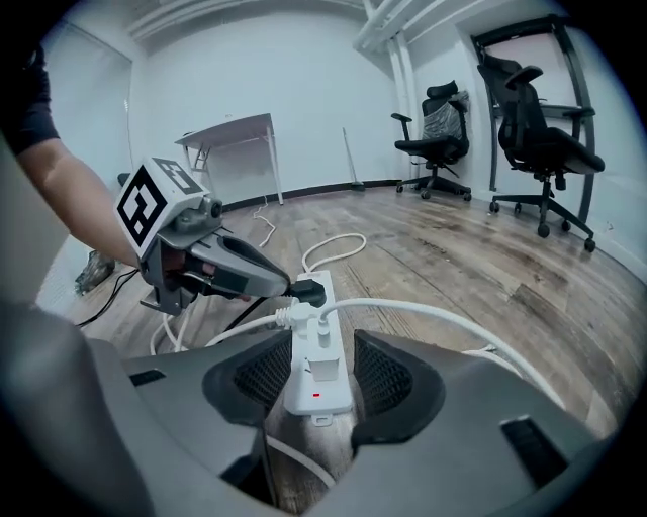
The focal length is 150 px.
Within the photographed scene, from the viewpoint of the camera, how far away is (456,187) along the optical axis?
1.002 meters

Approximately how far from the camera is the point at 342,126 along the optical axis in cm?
151.2

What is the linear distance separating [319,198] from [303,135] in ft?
2.814

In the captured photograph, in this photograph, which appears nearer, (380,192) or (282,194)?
(380,192)

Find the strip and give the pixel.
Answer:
[314,396]

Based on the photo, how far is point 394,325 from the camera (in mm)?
182

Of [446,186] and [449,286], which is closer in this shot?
[449,286]

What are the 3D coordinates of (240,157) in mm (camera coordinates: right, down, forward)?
(-903, -1122, 1425)

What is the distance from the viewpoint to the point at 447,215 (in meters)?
0.593

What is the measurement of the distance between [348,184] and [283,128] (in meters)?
1.032

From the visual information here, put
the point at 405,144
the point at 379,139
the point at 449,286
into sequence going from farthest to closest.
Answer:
the point at 379,139, the point at 405,144, the point at 449,286

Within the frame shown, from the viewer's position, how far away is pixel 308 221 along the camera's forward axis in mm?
704

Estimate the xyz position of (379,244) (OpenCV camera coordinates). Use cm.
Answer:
(16.2, -3.2, 40.0)

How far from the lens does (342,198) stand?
1.263 metres

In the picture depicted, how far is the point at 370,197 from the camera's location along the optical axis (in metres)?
1.189

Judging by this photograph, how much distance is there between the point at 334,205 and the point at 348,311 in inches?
35.57

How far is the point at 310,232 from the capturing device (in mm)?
555

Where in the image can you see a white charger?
[324,360]

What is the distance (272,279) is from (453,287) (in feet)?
0.969
